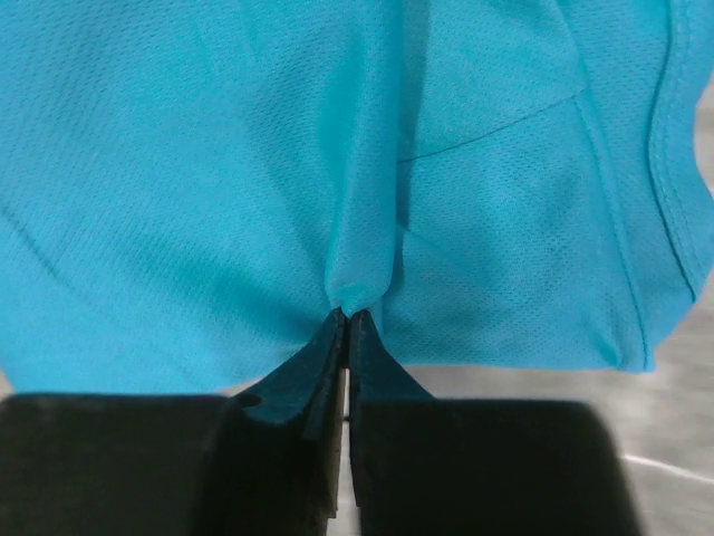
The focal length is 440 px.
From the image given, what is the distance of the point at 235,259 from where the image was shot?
140mm

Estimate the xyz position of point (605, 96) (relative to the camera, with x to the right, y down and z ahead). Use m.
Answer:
(0.063, -0.045, 0.115)

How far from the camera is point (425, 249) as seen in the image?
0.14 meters

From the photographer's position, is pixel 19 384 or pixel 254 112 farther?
pixel 19 384

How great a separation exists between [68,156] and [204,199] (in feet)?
0.13

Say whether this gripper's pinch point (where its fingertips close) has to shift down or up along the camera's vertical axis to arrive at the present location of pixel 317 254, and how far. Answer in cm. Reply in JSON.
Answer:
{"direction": "up", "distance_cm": 2.2}

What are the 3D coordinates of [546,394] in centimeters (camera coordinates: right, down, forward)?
(6.8, 4.9, 16.6)

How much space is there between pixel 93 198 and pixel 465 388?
0.14 metres

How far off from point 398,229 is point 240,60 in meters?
0.07

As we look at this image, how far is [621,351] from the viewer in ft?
0.47

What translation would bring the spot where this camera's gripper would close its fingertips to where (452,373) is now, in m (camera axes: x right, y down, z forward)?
(0.038, 0.023, 0.017)

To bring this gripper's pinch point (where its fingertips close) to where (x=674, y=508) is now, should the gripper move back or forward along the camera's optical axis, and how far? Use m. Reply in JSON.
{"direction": "forward", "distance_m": 0.032}

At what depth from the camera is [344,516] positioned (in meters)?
0.21

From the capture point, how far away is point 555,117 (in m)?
0.12

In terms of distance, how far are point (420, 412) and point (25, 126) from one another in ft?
0.47

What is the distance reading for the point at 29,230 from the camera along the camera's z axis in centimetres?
13.5

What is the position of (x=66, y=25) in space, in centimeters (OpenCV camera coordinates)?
(-7.7, -6.2, 11.2)

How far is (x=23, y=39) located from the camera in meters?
0.11

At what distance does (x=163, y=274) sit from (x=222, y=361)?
3.6cm

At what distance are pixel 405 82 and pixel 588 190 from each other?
2.38 inches

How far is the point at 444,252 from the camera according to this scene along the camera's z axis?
0.453ft

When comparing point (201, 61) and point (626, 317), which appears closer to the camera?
point (201, 61)

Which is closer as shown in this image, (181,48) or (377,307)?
(181,48)

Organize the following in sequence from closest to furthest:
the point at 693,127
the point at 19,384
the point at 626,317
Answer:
1. the point at 693,127
2. the point at 626,317
3. the point at 19,384

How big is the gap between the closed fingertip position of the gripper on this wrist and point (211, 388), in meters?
0.06

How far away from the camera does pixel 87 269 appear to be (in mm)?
141

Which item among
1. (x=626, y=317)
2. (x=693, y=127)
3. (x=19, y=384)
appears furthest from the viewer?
(x=19, y=384)
